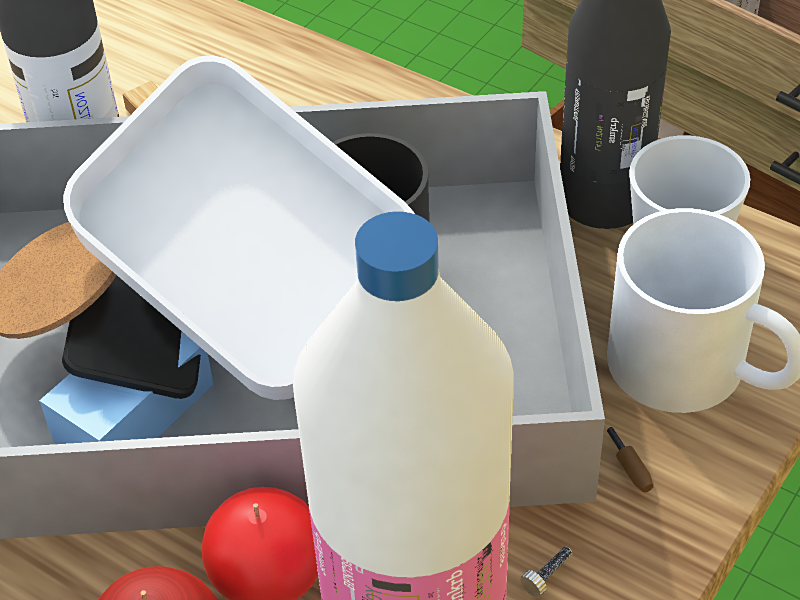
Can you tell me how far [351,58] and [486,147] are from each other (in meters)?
0.169

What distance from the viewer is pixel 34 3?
91.0cm

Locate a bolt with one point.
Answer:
[539, 578]

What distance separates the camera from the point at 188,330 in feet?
2.693

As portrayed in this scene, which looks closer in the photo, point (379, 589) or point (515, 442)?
point (379, 589)

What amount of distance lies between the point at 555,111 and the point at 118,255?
118.3 cm

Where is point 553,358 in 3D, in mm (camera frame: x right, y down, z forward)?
(91, 35, 906)

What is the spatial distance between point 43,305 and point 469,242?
0.273 metres

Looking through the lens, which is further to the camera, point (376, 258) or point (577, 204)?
point (577, 204)

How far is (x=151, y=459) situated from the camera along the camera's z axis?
31.11 inches

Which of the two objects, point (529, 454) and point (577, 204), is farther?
point (577, 204)

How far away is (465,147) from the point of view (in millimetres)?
983

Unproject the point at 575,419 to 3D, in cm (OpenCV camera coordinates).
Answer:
(9.1, 6.2, 78.5)

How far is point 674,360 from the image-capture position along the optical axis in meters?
0.846

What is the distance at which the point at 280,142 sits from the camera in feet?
2.859

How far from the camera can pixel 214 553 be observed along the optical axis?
30.34 inches

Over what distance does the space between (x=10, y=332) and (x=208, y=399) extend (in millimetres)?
120

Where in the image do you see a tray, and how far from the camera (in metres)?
(228, 217), 0.858 metres

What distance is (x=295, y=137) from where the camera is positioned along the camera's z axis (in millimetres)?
870
